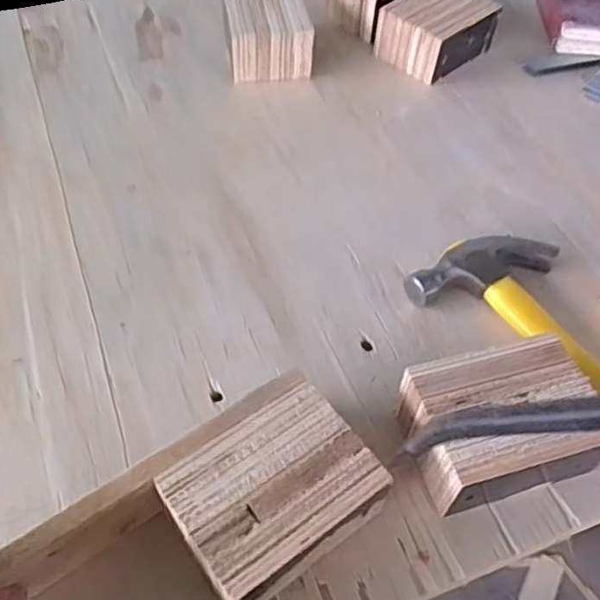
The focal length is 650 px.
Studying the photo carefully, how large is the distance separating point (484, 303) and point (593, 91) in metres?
0.378

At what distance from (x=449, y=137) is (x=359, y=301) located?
262mm

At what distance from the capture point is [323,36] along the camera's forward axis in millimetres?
821

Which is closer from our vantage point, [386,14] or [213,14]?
[386,14]

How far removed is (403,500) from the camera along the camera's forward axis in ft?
1.495

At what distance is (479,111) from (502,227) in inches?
7.31

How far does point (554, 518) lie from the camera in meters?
0.454

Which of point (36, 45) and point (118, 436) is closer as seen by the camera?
point (118, 436)

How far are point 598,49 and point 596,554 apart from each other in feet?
2.560

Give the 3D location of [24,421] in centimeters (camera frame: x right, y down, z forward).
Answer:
(-20.6, 9.1, 48.6)

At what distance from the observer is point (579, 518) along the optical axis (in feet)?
1.495

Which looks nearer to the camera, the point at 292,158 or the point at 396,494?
the point at 396,494

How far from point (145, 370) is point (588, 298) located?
39.0 cm

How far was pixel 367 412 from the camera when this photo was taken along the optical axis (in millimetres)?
502

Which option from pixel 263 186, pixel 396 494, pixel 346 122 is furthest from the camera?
pixel 346 122

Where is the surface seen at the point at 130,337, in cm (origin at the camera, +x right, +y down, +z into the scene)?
(-13.9, 3.1, 53.5)

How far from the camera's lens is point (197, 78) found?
2.514 feet

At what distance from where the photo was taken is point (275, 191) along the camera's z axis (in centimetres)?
64.3

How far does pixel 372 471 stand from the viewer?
0.402 meters

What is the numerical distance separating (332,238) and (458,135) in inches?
8.74

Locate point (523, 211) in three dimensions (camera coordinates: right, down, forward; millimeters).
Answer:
(223, -88, 646)

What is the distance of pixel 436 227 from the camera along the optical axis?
62.7 centimetres

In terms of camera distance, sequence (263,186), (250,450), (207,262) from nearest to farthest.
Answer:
(250,450)
(207,262)
(263,186)
